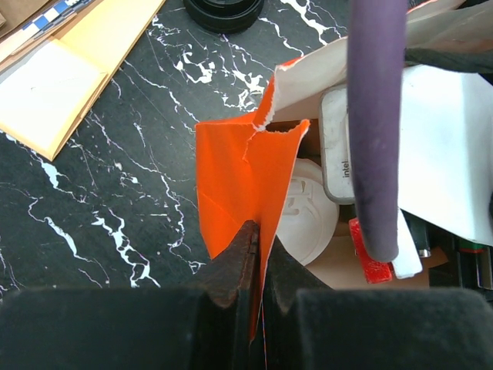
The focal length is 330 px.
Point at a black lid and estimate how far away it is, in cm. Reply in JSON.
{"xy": [225, 15], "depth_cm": 33.4}
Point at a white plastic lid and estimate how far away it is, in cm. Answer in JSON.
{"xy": [309, 216], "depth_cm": 19.6}
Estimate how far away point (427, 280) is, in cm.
15.3
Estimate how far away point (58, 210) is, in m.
0.346
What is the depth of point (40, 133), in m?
0.338
